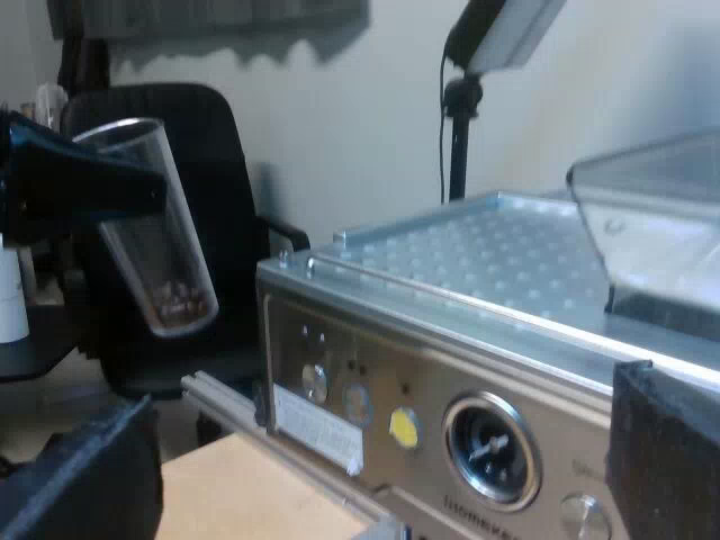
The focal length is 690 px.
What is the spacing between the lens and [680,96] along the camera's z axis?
111.4cm

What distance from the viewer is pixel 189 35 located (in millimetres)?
2259

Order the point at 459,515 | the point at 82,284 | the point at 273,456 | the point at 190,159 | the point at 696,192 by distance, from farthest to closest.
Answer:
the point at 190,159 > the point at 82,284 > the point at 273,456 > the point at 459,515 > the point at 696,192

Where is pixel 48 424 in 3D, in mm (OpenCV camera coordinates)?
(-1064, 472, 2296)

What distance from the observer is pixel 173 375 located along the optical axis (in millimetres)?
1479

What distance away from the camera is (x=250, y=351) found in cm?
156.6

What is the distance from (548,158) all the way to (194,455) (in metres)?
0.882

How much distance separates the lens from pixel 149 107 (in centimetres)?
157.5

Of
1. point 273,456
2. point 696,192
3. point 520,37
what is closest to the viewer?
point 696,192

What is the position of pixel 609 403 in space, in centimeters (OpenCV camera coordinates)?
(7.5, 3.8, 21.6)

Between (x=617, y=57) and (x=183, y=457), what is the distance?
942mm

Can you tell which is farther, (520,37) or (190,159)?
(190,159)

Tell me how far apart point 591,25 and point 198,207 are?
3.145 ft

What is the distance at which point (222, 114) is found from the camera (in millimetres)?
1690

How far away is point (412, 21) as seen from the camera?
1506mm

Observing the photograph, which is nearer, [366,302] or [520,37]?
[366,302]

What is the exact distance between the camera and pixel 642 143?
3.867ft

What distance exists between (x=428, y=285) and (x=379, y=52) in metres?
1.415

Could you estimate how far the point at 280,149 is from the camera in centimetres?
201.4

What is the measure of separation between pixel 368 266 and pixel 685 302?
14.8 cm

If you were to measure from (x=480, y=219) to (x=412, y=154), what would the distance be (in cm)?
119.4

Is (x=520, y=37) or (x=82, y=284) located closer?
(x=520, y=37)

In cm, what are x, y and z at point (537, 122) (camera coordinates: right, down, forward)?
(31.9, -30.7, 132.0)
